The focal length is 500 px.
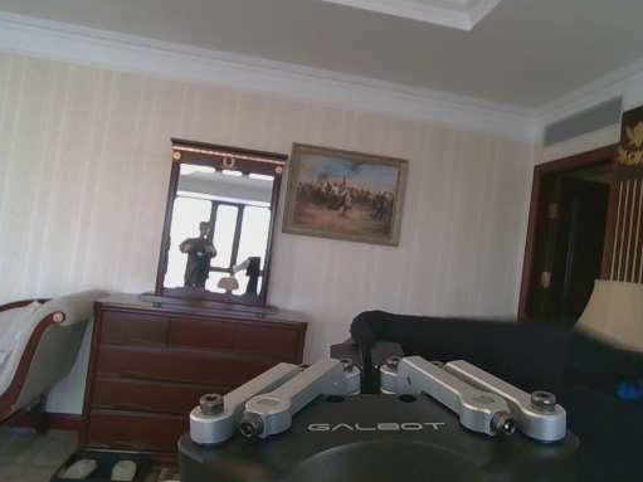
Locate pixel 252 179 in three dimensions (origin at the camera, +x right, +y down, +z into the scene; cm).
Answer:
(-44.2, -39.5, 319.0)

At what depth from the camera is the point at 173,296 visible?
310.7cm

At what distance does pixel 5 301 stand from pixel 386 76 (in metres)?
2.73

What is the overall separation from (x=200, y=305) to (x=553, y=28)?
7.717ft

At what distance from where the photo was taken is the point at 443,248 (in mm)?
3407

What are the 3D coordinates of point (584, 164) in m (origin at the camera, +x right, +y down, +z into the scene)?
(1.574, -0.460, 2.919)

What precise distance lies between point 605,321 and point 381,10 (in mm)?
1765

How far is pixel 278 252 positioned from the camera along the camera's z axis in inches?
128.00

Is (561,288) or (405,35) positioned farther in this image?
(561,288)

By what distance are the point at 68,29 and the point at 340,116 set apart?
174.3 centimetres

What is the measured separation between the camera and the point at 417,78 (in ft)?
10.40

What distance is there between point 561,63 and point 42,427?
3.66 meters

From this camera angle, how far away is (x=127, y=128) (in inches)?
122.49

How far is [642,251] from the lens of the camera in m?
2.40

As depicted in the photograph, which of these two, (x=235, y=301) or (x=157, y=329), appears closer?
(x=157, y=329)

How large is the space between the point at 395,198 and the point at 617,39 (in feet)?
5.03

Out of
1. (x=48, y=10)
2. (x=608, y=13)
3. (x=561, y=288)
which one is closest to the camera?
(x=608, y=13)

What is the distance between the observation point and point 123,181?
10.196 ft

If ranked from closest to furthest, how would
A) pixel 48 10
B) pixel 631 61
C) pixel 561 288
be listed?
pixel 631 61 < pixel 48 10 < pixel 561 288

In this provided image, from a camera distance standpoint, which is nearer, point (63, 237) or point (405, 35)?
point (405, 35)

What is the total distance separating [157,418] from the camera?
2690 mm

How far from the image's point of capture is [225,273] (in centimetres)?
317.6

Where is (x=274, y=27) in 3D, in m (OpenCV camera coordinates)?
(-0.251, -1.157, 2.678)
